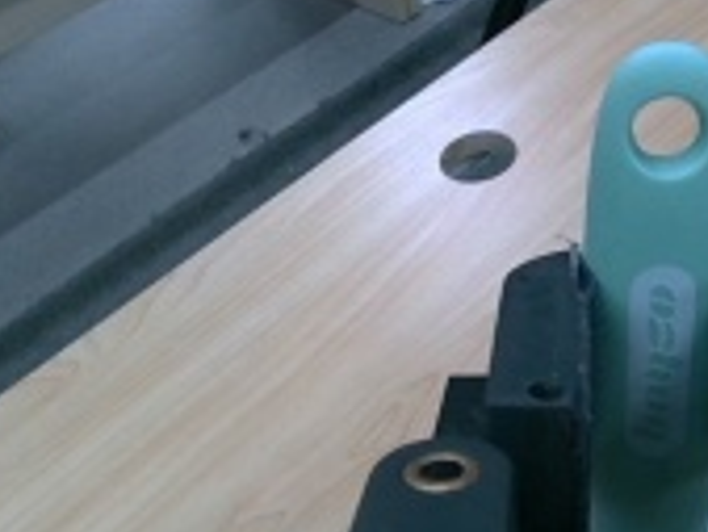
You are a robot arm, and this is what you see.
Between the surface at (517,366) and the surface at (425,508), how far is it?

1.9 cm.

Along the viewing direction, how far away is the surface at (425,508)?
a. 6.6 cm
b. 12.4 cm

a. 6.6 cm

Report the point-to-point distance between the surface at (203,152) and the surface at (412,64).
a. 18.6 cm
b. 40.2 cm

b. 40.2 cm

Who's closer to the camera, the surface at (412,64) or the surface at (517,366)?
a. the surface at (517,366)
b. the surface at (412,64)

a. the surface at (517,366)

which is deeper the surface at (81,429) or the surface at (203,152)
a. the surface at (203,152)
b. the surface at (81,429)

a. the surface at (203,152)

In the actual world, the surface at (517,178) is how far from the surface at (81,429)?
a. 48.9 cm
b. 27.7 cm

b. 27.7 cm

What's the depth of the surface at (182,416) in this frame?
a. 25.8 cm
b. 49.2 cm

b. 49.2 cm

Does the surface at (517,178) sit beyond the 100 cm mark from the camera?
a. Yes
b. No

b. No

